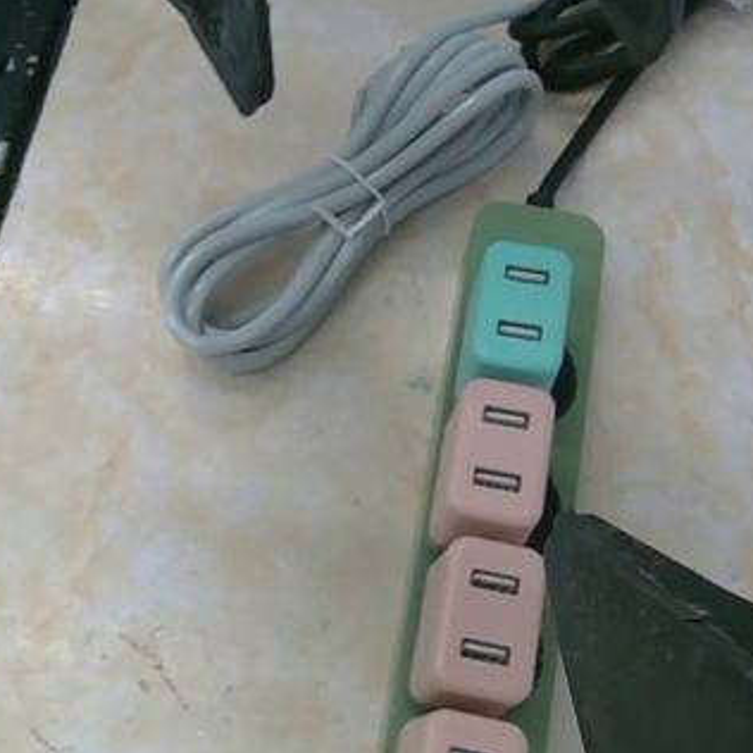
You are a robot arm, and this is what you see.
If the teal plug swapped spots with whatever lies at the centre of the frame, would the centre item head left or right?
=> right
Within the frame, could more equal-width items be lined up side by side to the right of the teal plug than to its left?
=> no
